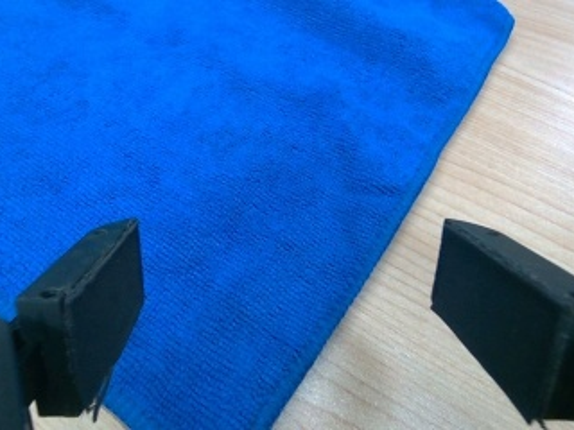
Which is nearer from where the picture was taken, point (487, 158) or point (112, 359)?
point (112, 359)

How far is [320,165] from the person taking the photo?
16.9 centimetres

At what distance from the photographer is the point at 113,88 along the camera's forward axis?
0.594ft

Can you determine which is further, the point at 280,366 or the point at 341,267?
the point at 341,267

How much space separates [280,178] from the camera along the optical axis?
0.164m

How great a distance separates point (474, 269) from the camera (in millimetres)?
84

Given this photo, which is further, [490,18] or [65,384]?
[490,18]

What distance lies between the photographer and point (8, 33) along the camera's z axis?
0.195 meters

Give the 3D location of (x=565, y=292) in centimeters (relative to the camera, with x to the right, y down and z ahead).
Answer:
(4.5, 1.3, 6.6)

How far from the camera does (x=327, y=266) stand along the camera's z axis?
14.5 cm

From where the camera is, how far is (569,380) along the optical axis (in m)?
0.067

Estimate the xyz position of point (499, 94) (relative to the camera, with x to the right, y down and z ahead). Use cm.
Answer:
(11.1, -6.4, 21.4)

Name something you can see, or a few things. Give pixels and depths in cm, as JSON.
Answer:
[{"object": "cloth", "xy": [189, 153], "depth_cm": 16.5}]

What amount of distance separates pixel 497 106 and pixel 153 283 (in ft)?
0.619

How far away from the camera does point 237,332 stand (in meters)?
0.127

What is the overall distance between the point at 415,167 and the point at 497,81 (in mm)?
89
